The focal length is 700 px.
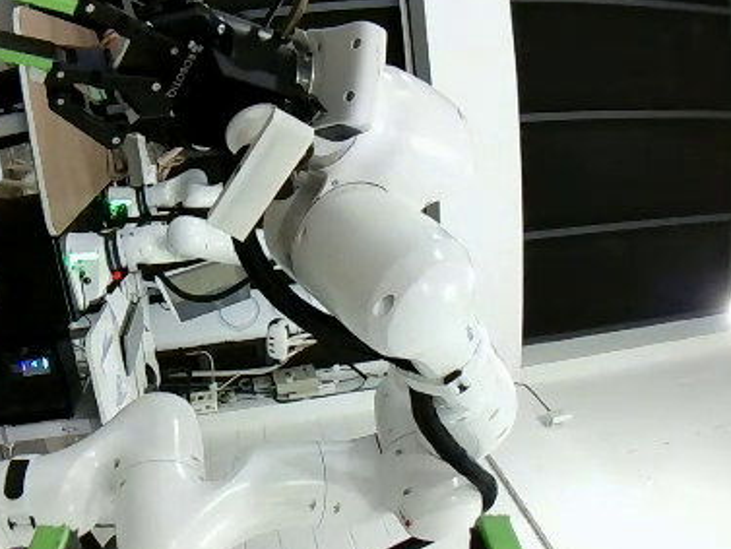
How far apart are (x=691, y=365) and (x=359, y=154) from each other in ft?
18.217

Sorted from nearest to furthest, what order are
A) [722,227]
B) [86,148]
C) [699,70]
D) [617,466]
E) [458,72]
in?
[86,148] < [617,466] < [458,72] < [699,70] < [722,227]

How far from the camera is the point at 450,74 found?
15.089 ft

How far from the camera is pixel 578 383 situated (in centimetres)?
516.0

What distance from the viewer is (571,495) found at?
12.859ft

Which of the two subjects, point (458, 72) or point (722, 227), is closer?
point (458, 72)

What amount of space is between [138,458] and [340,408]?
4138 mm

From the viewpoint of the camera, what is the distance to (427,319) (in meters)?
0.454

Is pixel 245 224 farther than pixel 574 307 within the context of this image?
No

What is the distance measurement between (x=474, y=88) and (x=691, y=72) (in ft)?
6.623

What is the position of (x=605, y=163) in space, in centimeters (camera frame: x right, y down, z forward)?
(187.5, -87.5, 522.8)

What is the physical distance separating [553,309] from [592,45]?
6.805ft

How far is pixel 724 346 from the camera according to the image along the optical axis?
18.180 ft

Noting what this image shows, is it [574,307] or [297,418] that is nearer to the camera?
[297,418]

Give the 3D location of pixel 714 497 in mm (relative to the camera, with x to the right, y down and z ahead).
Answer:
(2165, 1287, 3778)

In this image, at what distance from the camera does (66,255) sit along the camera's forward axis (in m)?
1.778

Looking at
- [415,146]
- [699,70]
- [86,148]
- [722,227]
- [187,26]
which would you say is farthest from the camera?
[722,227]

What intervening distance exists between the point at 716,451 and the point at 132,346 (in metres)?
3.776

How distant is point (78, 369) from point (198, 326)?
65.2 cm

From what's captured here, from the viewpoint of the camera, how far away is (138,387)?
7.724 feet

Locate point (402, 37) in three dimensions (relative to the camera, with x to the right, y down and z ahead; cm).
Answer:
(28.9, -168.4, 482.6)

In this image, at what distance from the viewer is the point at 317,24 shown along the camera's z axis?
471.0cm

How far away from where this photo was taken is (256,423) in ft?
15.352
